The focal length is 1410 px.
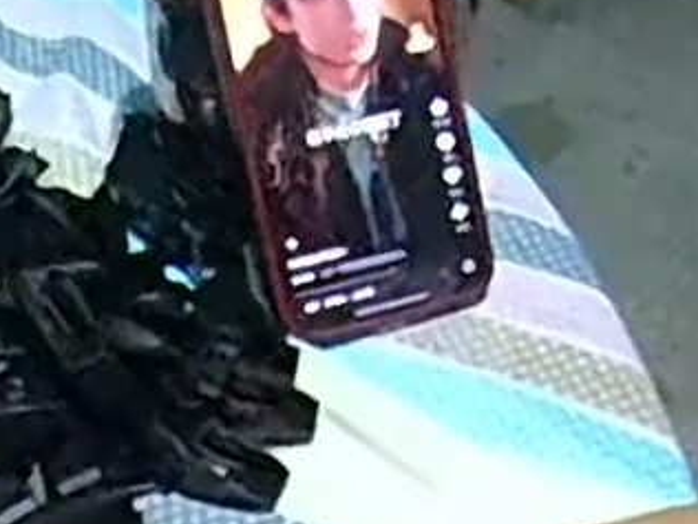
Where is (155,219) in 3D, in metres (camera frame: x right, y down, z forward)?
(-0.069, -0.015, 0.498)

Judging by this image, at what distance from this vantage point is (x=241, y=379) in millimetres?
431

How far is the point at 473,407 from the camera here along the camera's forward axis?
43.6 cm

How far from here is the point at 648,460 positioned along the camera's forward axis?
42.0cm

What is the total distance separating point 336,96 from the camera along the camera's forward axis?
0.454 meters

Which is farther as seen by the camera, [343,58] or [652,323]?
[652,323]

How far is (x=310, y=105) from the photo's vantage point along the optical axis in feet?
1.481

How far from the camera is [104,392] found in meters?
0.414

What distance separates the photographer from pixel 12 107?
0.567m

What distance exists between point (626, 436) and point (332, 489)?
9.1cm

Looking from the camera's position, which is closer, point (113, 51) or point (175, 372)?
point (175, 372)

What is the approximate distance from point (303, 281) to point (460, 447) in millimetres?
76

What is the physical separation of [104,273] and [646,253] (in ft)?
4.573

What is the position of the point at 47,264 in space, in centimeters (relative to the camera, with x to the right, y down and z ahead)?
(-9.7, 0.1, 45.1)

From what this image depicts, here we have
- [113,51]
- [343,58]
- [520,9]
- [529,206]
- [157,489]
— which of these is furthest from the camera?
[520,9]

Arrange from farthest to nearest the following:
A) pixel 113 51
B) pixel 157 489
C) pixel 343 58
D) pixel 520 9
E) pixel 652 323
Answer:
pixel 520 9 → pixel 652 323 → pixel 113 51 → pixel 343 58 → pixel 157 489

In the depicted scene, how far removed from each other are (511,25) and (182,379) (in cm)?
194.0

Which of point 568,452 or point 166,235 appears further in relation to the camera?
point 166,235

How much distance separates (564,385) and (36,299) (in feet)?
0.546

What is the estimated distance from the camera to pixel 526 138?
7.656 feet

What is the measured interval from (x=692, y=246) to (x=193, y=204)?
1.343 m

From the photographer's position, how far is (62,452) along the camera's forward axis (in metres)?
0.406

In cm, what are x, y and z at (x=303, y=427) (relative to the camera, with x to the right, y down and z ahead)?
(-1.4, 5.1, 42.8)
